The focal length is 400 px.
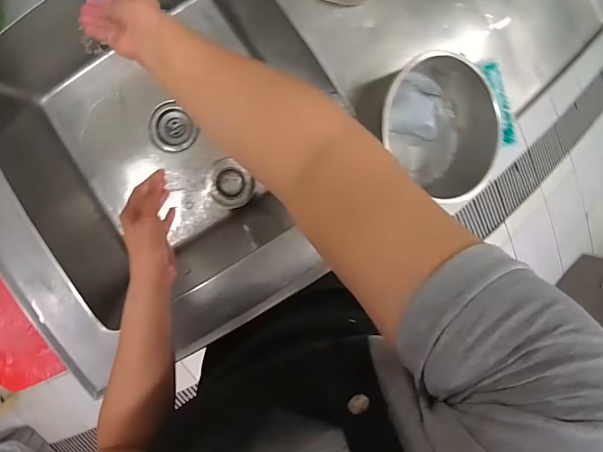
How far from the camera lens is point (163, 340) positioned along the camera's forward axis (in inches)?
17.35

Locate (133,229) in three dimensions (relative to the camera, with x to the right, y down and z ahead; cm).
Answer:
(-19.6, 0.7, 43.9)

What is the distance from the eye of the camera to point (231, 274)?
1.953 feet

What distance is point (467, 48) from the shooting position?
2.020 ft

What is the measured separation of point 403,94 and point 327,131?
0.319 m

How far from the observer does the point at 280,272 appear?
2.009 feet

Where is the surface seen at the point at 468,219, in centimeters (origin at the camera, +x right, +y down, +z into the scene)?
(76.2, -0.7, 169.9)

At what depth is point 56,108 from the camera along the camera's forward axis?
30.57 inches

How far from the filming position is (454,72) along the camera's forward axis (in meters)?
0.616

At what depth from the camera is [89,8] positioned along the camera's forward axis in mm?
408

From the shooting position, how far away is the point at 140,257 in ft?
1.419

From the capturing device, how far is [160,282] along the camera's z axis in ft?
1.443

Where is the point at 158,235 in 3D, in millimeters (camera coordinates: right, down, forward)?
(-168, 13, 450)

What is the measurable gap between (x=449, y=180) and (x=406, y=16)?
278mm
